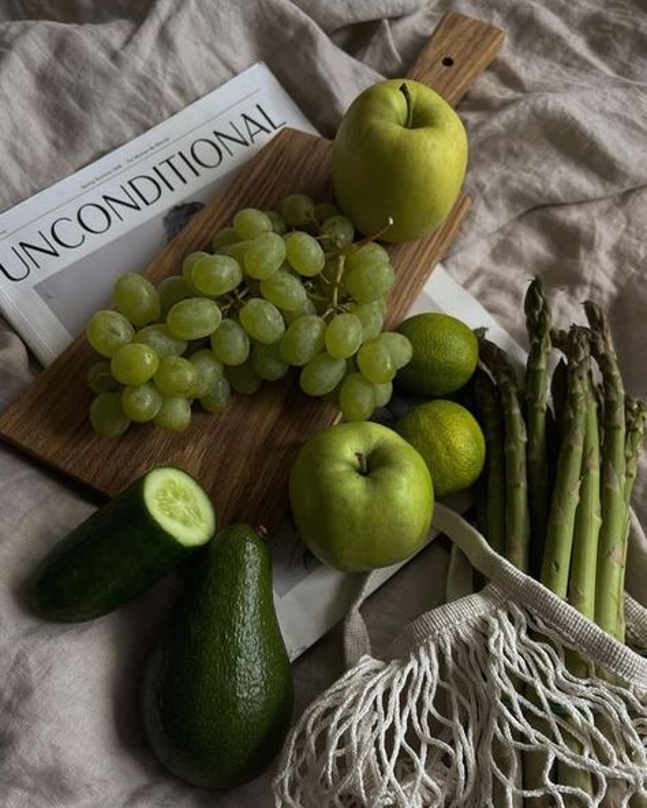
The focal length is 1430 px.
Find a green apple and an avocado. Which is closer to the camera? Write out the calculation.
Green apple: at (399, 160), depth ~ 74.8 cm
Avocado: at (220, 669), depth ~ 67.1 cm
Compare the depths: 67.1 < 74.8
Closer to the camera: avocado
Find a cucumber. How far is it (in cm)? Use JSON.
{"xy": [124, 546], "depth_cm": 67.8}
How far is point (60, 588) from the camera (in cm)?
68.0
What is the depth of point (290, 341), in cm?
72.5
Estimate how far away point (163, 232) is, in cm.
81.6
